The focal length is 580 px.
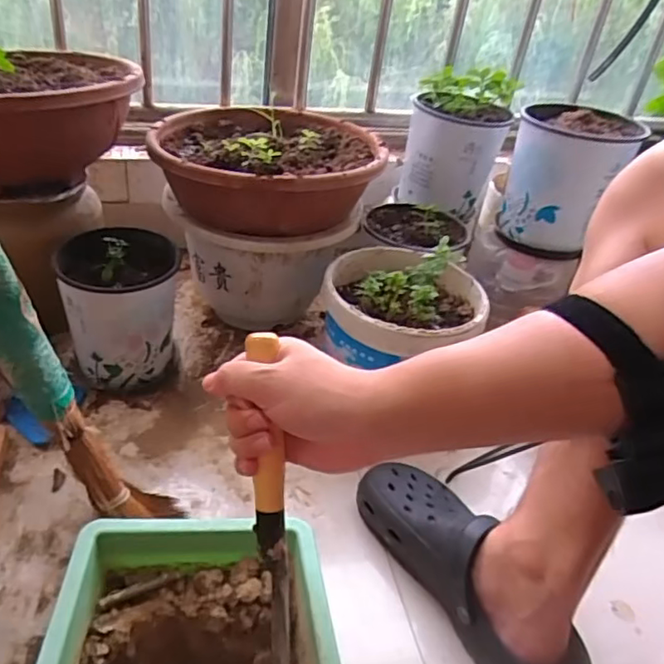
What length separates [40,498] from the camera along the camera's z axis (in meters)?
0.62

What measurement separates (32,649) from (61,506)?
151 millimetres

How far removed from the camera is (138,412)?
0.75 metres

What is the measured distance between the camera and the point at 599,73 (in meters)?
1.19

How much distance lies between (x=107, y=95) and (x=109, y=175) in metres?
0.37

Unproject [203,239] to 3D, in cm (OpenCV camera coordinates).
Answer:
(-18.2, -13.0, 77.8)

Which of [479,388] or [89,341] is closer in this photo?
[479,388]

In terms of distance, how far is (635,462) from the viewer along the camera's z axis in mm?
360

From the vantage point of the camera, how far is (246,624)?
454 millimetres

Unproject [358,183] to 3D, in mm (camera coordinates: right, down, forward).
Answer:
(27, -191, 740)

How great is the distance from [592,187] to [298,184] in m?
0.40

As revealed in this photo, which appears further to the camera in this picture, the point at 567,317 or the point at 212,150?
the point at 212,150

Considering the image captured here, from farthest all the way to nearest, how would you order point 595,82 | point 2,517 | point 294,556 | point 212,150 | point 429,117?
point 595,82, point 429,117, point 212,150, point 2,517, point 294,556

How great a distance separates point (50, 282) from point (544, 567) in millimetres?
679

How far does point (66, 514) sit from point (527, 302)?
67.8 cm

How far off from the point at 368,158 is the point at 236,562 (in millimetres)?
580

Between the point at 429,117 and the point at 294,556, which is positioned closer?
the point at 294,556

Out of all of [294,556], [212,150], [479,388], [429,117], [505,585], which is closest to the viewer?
[479,388]

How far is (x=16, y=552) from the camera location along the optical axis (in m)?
0.57

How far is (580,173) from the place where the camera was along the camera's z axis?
79.5cm

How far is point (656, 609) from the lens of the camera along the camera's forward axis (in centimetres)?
62.5

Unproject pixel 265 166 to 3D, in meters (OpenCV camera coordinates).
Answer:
(-0.097, -0.229, 0.780)

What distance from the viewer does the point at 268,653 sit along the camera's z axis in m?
0.46
